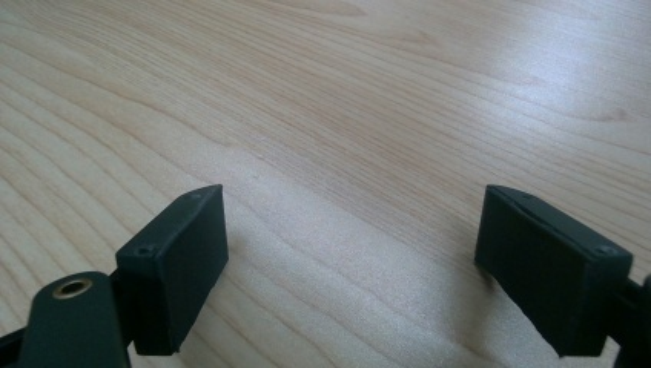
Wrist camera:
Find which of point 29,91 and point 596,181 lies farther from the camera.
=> point 29,91
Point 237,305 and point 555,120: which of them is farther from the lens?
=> point 555,120
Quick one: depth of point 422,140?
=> 12.3 cm
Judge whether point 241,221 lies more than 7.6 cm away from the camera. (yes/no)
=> yes
